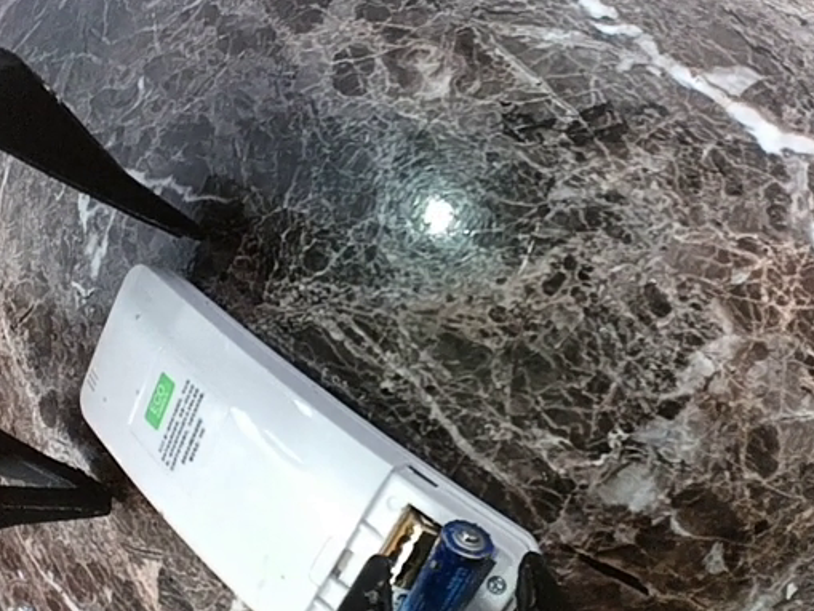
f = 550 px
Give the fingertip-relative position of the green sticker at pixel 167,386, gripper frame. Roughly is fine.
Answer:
Move 8 centimetres to the left, 1 centimetre up and 4 centimetres forward.
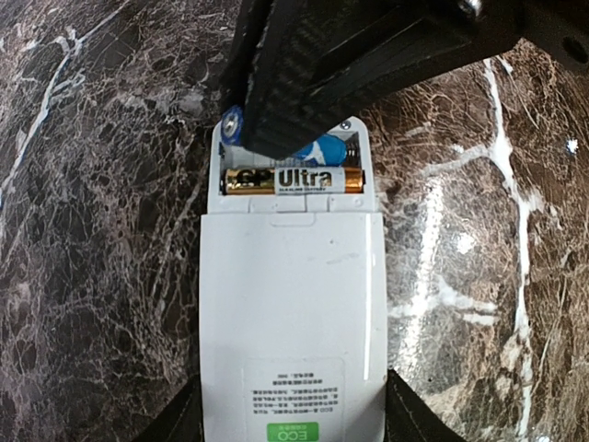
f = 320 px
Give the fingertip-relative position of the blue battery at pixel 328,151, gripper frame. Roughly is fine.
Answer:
Move 1 centimetre to the right, 7 centimetres up and 3 centimetres forward.
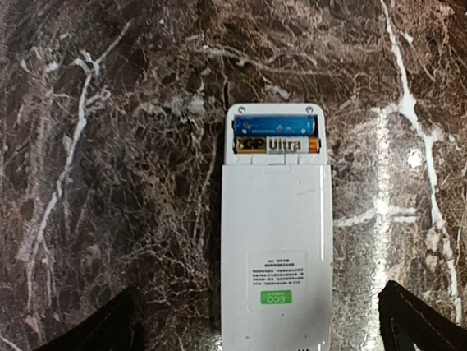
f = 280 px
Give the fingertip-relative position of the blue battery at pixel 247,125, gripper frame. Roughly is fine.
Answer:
Move 1 centimetre to the left, 4 centimetres up and 8 centimetres forward.
